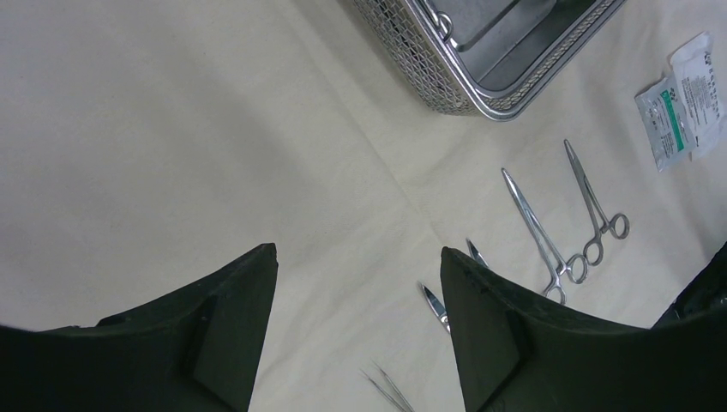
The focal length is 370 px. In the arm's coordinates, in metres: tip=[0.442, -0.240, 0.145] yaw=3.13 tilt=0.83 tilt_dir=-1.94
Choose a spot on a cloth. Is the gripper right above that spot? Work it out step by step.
Cloth: pixel (171, 129)
Going straight down, the gripper lands at: (298, 216)
Error right in the image ≈ -0.077 m
Error up in the image ≈ 0.057 m
Image right, in the arm's axes = (cos(yaw), sin(yaw)) = (cos(3.13), sin(3.13)) = (-1.000, 0.012)
Image up, in the arm's axes = (-sin(yaw), cos(yaw)) = (-0.012, -1.000)
Move = error right × image right + error up × image up = -0.077 × (-1.000, 0.012) + 0.057 × (-0.012, -1.000) = (0.076, -0.058) m
Target = tip + move = (0.442, -0.240) + (0.076, -0.058) = (0.518, -0.298) m
Length of the move = √(0.076² + (-0.058)²) = 0.096 m
Lined up (within 0.02 m)? 0.096 ≥ 0.02, so no
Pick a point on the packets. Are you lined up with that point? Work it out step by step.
Packets: pixel (686, 97)
Going straight down, the gripper lands at: (298, 216)
Error right in the image ≈ 0.411 m
Error up in the image ≈ 0.110 m
Image right, in the arm's axes = (cos(yaw), sin(yaw)) = (cos(3.13), sin(3.13)) = (-1.000, 0.012)
Image up, in the arm's axes = (-sin(yaw), cos(yaw)) = (-0.012, -1.000)
Move = error right × image right + error up × image up = 0.411 × (-1.000, 0.012) + 0.110 × (-0.012, -1.000) = (-0.412, -0.105) m
Target = tip + move = (0.442, -0.240) + (-0.412, -0.105) = (0.030, -0.345) m
Length of the move = √((-0.412)² + (-0.105)²) = 0.425 m
Lined up (within 0.02 m)? 0.425 ≥ 0.02, so no
